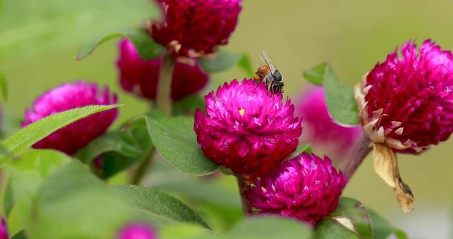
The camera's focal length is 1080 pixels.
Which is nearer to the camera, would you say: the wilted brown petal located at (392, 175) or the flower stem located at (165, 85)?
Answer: the wilted brown petal
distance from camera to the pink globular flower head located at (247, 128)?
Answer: 217 mm
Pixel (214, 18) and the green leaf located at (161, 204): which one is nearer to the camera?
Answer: the green leaf located at (161, 204)
